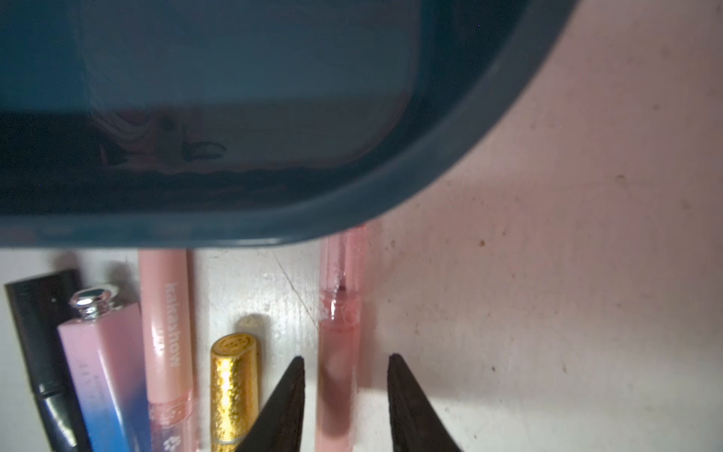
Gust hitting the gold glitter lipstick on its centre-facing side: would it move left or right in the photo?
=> Left
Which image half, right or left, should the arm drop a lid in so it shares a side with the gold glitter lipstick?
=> Left
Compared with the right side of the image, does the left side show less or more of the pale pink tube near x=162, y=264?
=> More
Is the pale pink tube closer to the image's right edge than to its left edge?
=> No
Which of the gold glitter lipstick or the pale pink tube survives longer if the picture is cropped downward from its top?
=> The gold glitter lipstick
